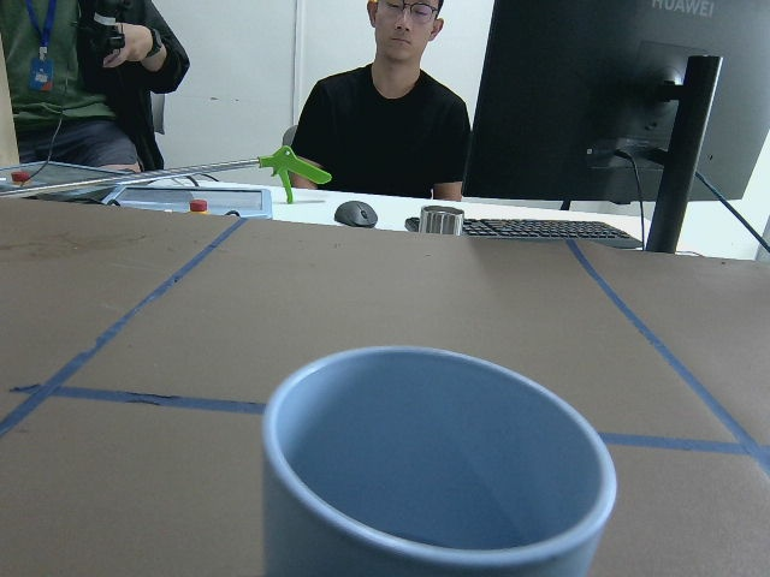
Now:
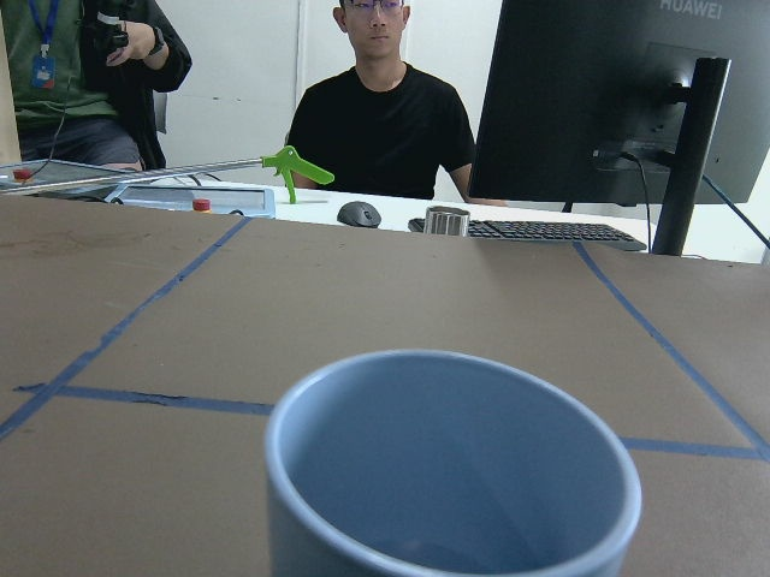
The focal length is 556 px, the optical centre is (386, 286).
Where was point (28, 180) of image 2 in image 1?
[26, 183]
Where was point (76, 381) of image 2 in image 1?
[71, 382]
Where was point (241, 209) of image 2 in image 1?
[237, 210]
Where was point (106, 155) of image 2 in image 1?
[104, 157]
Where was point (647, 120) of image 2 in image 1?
[640, 118]
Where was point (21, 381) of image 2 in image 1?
[17, 382]
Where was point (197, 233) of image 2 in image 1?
[193, 234]
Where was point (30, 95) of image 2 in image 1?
[28, 97]
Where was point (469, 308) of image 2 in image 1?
[461, 306]
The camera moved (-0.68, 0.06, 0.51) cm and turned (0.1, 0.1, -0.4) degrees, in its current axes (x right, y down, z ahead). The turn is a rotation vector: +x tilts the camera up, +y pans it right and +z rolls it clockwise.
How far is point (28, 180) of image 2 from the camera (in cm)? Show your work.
In image 1: (26, 183)
Lens distortion: small
Corrected for the turn = (26, 183) rotated by (-0.1, -0.1, 0.4) degrees = (25, 181)
Shift in x = 25 − 28 = -3 px, too small to triangulate
Estimated depth ≈ 103.2 cm
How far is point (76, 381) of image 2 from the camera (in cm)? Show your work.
In image 1: (71, 382)
Lens distortion: small
Corrected for the turn = (71, 382) rotated by (-0.1, -0.1, 0.4) degrees = (69, 381)
Shift in x = 69 − 76 = -7 px, too small to triangulate
Estimated depth ≈ 31.6 cm
